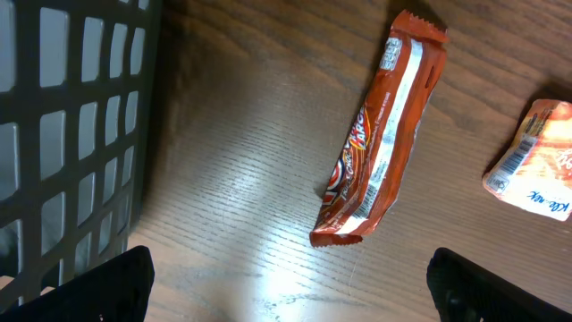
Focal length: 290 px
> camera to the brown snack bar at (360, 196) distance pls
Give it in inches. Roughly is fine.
8
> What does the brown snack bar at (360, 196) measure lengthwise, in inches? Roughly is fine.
7
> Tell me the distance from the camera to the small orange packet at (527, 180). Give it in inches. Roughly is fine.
8
